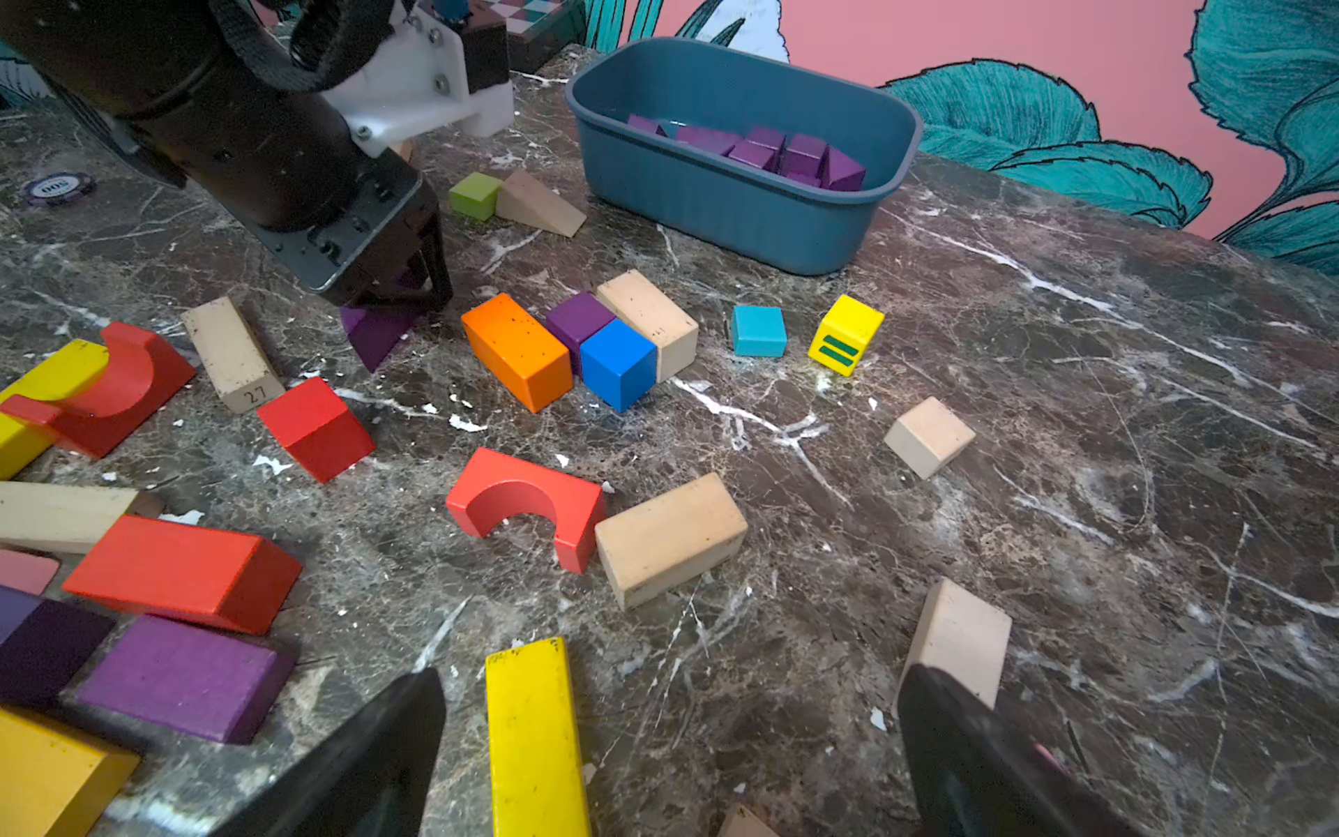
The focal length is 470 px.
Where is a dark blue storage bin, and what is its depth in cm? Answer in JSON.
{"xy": [671, 79], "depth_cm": 41.7}
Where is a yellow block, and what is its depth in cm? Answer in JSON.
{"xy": [532, 716], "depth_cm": 17.0}
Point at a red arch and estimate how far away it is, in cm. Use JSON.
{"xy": [504, 486], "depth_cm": 20.6}
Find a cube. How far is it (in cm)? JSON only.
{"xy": [309, 420], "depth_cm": 21.6}
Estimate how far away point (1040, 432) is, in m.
0.274
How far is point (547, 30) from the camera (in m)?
0.506
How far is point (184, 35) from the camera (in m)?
0.140
